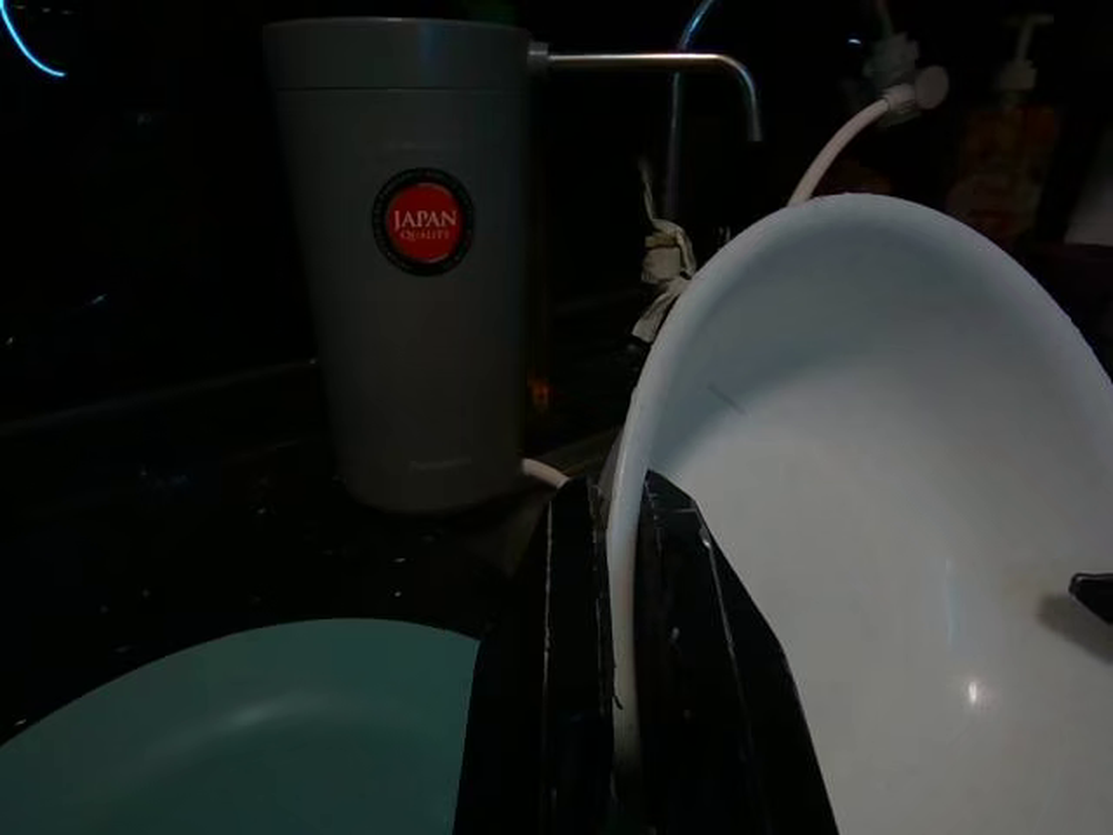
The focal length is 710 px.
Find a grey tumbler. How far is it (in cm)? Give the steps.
Location: (409, 242)
Opposite edges: (305, 265), (524, 265)
Apparent size = 524 - 305 = 219 px
Physical size ≈ 11.1 cm
Distance = focal length × physical size / apparent size = 710 × 11.1 / 219 = 36.0 cm
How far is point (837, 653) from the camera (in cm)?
13.6
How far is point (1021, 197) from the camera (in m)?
0.709
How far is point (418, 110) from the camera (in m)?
0.315
